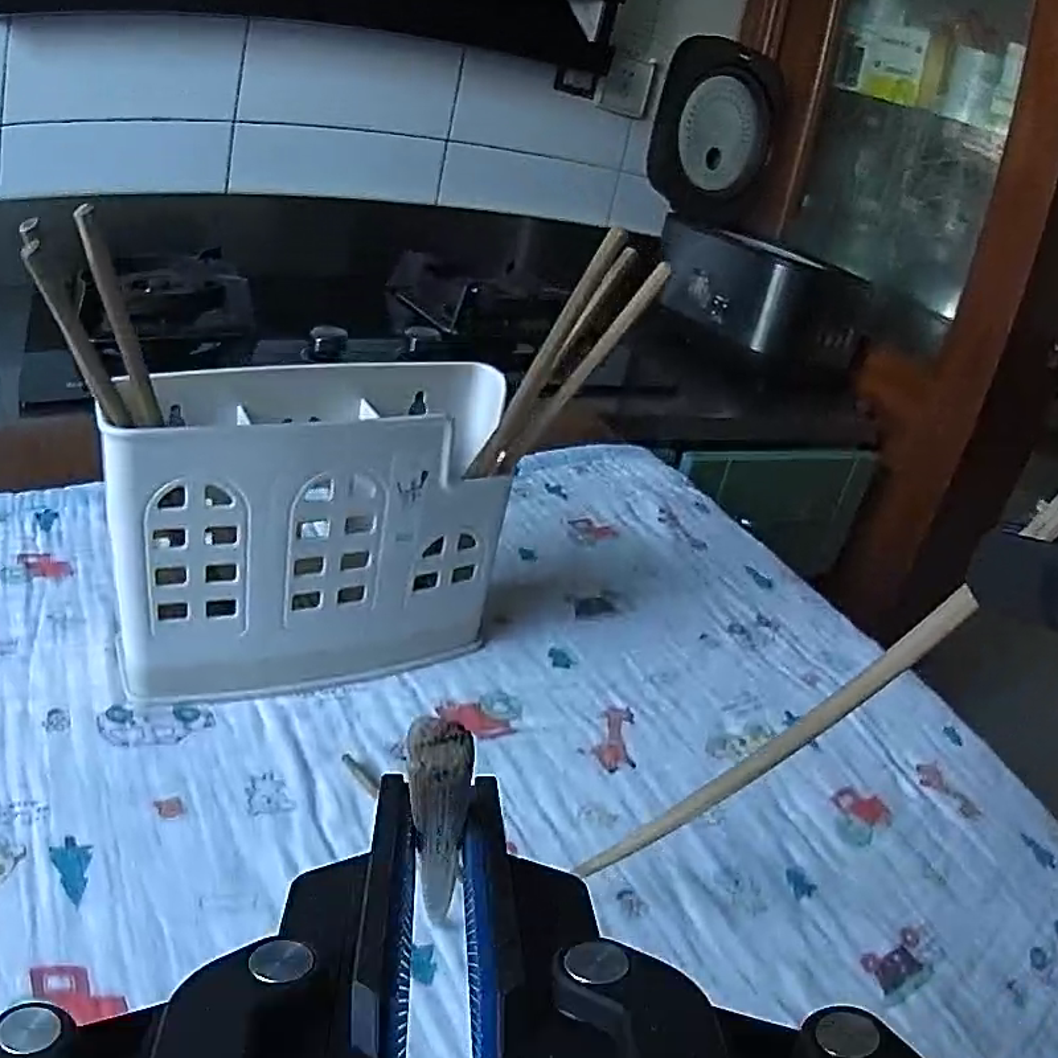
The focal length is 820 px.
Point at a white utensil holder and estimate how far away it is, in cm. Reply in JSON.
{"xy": [296, 537], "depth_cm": 35.1}
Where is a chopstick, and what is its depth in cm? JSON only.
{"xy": [32, 245], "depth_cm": 22.3}
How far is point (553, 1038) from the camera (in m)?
0.07
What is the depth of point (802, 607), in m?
0.55
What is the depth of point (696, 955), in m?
0.30
